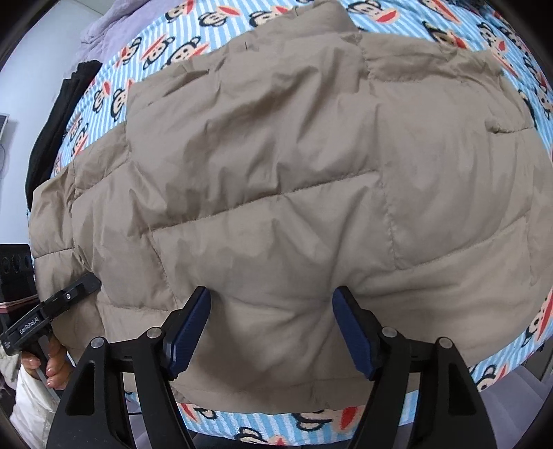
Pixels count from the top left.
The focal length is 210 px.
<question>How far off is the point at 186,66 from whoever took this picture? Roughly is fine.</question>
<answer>154 millimeters</answer>
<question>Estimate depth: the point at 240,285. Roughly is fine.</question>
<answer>130 millimeters</answer>
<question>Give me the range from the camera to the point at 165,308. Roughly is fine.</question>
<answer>156 millimeters</answer>
